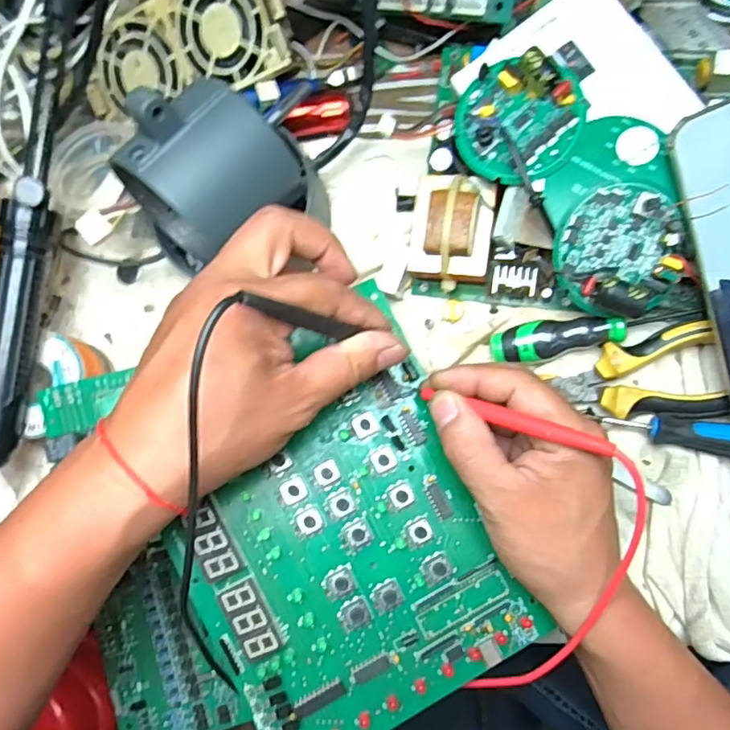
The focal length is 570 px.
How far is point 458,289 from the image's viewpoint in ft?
1.198

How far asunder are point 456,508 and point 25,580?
19.5 cm

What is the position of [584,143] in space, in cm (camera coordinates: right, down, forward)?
(12.1, -12.0, 31.8)

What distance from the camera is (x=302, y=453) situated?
1.006 ft

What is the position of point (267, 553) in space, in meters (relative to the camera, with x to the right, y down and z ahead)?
(-0.050, 0.099, 0.295)

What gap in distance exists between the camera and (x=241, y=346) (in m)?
0.237

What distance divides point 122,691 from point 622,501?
12.48 inches

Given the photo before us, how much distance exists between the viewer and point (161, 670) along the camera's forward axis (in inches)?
13.34

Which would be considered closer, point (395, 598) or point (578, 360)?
point (395, 598)

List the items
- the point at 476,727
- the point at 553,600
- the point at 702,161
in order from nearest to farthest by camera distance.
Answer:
the point at 553,600 < the point at 702,161 < the point at 476,727

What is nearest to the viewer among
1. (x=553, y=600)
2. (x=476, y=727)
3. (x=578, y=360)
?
(x=553, y=600)

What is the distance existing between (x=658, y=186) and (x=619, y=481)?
0.163 meters

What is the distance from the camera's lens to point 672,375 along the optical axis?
1.069ft

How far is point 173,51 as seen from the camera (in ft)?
1.290

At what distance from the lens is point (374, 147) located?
397 mm

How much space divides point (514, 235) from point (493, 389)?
0.103 metres

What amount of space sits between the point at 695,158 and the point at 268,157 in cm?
22.7

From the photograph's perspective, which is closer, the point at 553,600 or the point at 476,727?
the point at 553,600

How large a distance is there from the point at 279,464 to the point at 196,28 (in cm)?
27.3

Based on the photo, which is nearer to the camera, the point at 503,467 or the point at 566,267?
the point at 503,467

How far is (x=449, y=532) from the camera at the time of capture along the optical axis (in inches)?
11.85

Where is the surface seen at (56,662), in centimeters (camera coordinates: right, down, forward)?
(-13.1, 12.8, 24.8)

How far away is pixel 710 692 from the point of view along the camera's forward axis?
258mm
